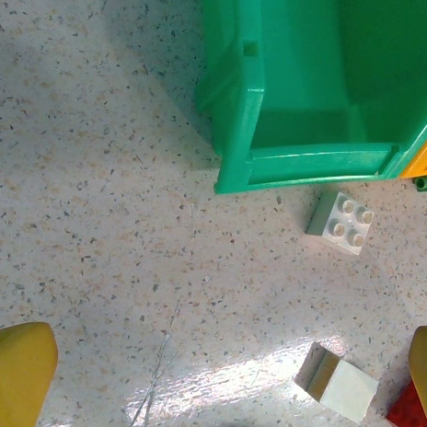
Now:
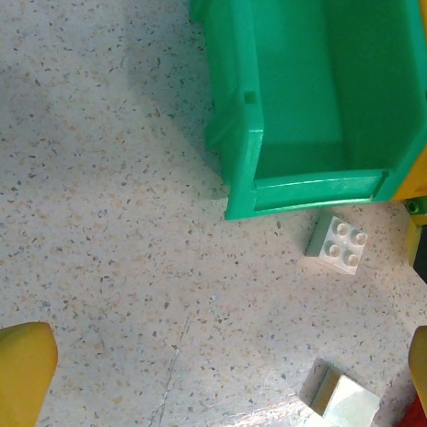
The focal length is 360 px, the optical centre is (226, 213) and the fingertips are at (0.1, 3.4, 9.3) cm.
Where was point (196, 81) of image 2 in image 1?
[190, 34]
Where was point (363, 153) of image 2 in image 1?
[370, 124]
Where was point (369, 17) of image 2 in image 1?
out of view
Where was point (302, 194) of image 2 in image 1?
[303, 167]
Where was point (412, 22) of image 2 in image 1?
out of view
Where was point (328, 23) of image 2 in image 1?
out of view
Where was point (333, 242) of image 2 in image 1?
[337, 220]
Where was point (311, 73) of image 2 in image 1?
[315, 28]
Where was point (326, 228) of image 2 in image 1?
[330, 205]
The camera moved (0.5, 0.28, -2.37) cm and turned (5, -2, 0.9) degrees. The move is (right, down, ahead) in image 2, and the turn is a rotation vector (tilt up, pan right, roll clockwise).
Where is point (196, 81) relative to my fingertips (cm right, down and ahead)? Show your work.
Same point in image 1: (190, 34)
Lens distortion: small
Without the rotation = (190, 34) rotated by (-5, 2, -0.9) degrees = (201, 73)
Parallax in y = 73 - 81 = -8 px, too small to triangulate
Estimated depth ≈ 24.8 cm
Right of the camera = (x - centre x) * depth / focal length = (196 - 226) * 24.8 / 360 = -2.1 cm
Down from the camera = (y - centre y) * depth / focal length = (81 - 213) * 24.8 / 360 = -9.1 cm
From the fingertips = (right, down, depth) - fingertips = (-2.1, -9.1, 24.8) - (0.1, 3.4, 9.3) = (-2.2, -12.5, 15.5) cm
Would the fingertips close on that exact spot? no
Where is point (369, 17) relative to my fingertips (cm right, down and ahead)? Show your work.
Same point in image 1: out of view, so can't triangulate
Estimated depth ≈ 23.5 cm
Right of the camera ≈ 9.5 cm
Down from the camera ≈ -13.0 cm
From the fingertips = (right, down, depth) - fingertips = (9.5, -13.0, 23.5) - (0.1, 3.4, 9.3) = (9.4, -16.4, 14.2) cm
Would the fingertips close on that exact spot? no
